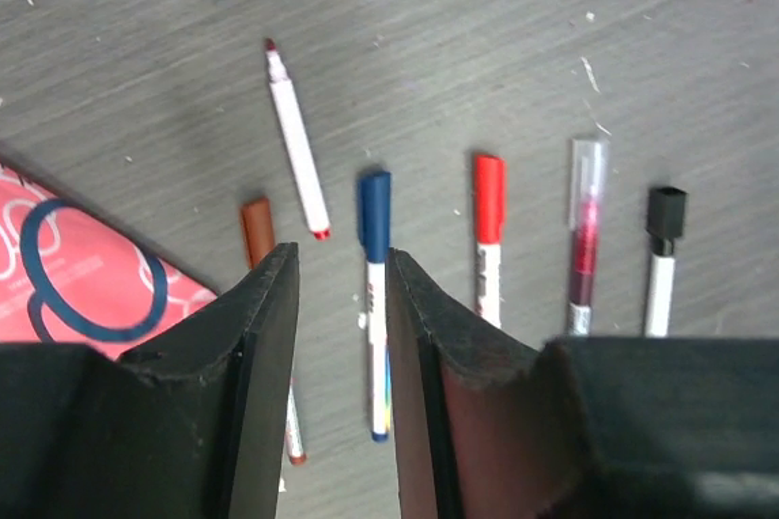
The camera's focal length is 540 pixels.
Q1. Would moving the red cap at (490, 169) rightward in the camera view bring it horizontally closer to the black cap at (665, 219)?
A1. Yes.

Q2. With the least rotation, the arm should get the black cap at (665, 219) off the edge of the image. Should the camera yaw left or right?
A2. Left.

